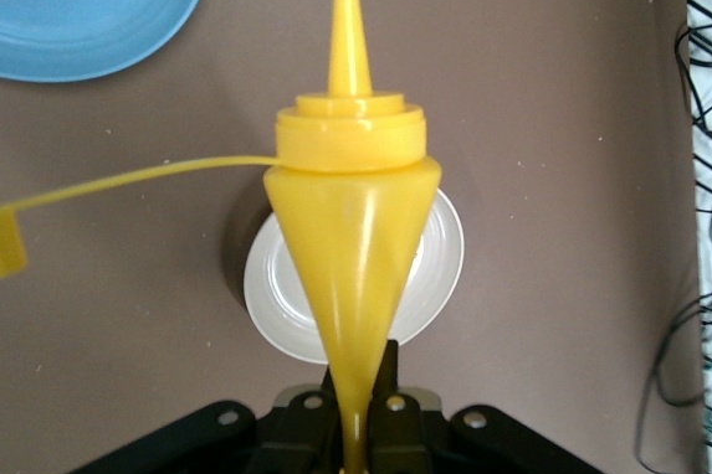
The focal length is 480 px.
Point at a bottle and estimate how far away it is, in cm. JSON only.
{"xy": [352, 185], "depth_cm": 11.0}
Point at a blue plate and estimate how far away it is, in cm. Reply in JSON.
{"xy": [70, 26], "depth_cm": 28.0}
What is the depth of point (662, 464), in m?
0.921
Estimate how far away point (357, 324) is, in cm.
11.8
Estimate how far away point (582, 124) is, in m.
0.485
